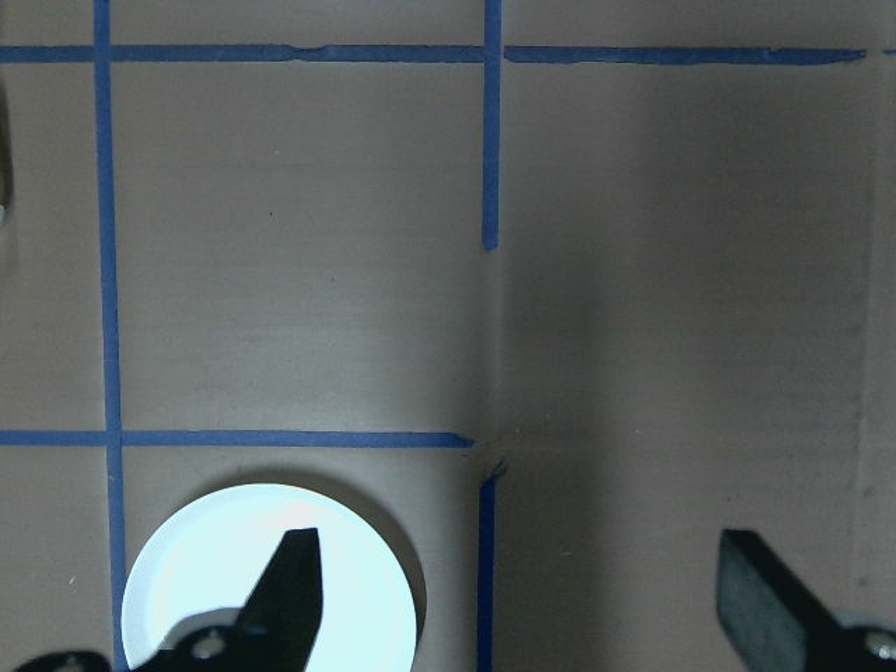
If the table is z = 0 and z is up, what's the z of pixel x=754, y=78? 0 millimeters.
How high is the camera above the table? 402 millimeters.
